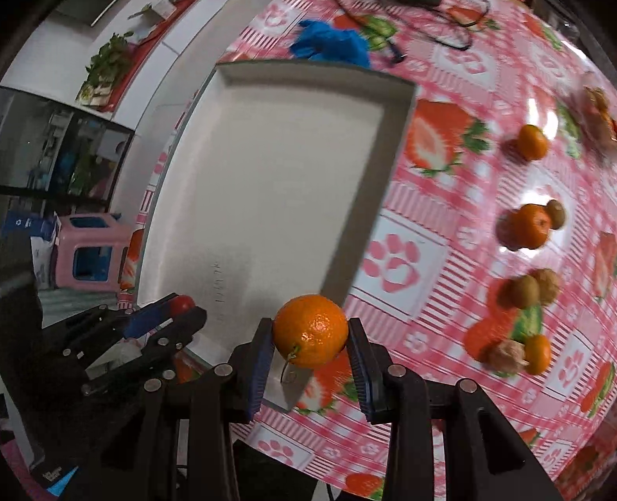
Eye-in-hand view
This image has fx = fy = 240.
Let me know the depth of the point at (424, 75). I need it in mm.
174 millimetres

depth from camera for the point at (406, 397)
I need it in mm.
58 millimetres

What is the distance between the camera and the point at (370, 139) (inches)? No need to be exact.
7 inches

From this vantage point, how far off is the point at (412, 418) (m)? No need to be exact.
0.05 metres

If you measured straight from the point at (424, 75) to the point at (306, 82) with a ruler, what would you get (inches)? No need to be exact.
5 inches

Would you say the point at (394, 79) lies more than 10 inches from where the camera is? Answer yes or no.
No

